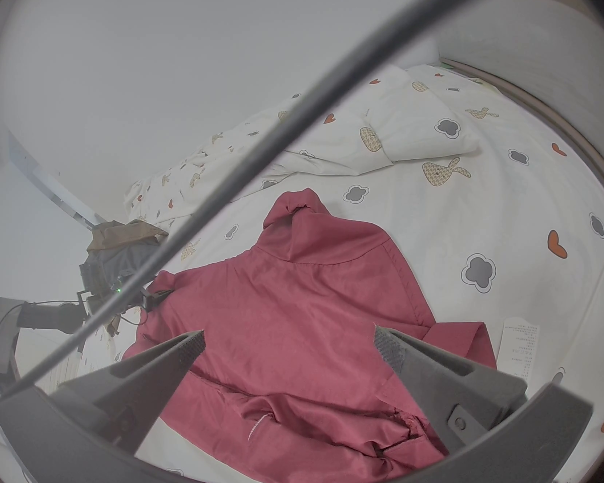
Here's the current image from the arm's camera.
The estimated depth of pixel column 353, row 317 from the camera is 8.1 inches.
Given pixel column 242, row 356 and pixel column 181, row 200, the farther one from the lens is pixel column 181, row 200.
Measured from the camera, pixel column 403, row 83 is 13.6 inches away.
Pixel column 145, row 178 and pixel column 250, row 320 differ in depth, and the closer of them is pixel column 250, row 320.
As far as I can tell, pixel column 268, row 262 is 12.0 inches from the camera.
The 3D distance between pixel column 145, row 178 and pixel column 181, row 200 comes to 24.4 inches.
The distance from pixel column 242, row 356 to pixel column 250, row 320 is 2.1 inches.
The Euclidean distance from pixel column 353, row 317 to pixel column 403, row 83 measures 20.8 inches.
